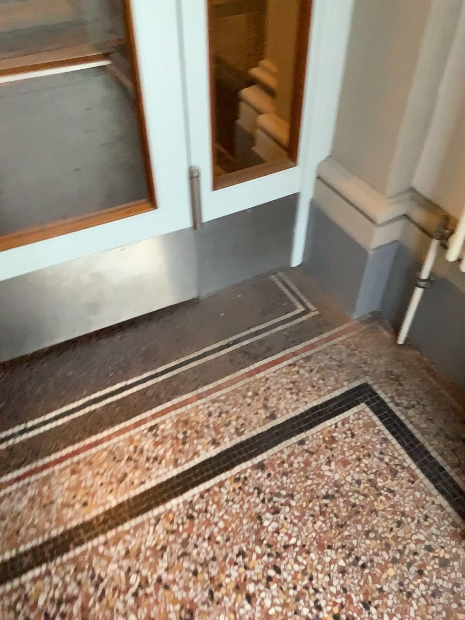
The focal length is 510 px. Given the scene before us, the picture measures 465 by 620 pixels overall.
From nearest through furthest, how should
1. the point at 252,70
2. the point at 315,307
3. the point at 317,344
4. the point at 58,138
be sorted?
the point at 317,344, the point at 315,307, the point at 252,70, the point at 58,138

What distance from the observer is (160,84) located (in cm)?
123

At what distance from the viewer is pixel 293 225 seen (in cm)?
177

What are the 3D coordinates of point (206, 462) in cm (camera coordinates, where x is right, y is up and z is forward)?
(-7, -42, 136)

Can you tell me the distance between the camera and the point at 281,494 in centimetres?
130

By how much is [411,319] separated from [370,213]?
14.6 inches

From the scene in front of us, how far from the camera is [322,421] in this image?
1453 mm

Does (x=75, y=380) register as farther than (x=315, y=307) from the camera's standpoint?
No

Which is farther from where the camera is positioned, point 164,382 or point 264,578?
point 164,382

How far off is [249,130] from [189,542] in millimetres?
1478

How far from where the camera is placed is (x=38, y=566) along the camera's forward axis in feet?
3.89

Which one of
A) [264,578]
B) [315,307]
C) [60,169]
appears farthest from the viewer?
[60,169]

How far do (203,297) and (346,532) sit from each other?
0.87 meters

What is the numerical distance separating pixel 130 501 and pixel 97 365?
18.0 inches

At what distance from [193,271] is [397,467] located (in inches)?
33.5

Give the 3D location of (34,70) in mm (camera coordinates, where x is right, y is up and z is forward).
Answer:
(-1242, 1466, 3230)

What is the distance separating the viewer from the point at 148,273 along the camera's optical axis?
1.61m

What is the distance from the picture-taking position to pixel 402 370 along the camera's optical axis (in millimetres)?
1568

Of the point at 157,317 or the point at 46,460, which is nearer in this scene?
the point at 46,460

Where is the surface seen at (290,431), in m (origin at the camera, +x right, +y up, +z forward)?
(0.16, -0.36, 1.43)

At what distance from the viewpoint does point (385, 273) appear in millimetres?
1629

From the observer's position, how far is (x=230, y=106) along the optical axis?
2.15 meters

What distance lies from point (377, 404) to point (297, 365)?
0.26 m
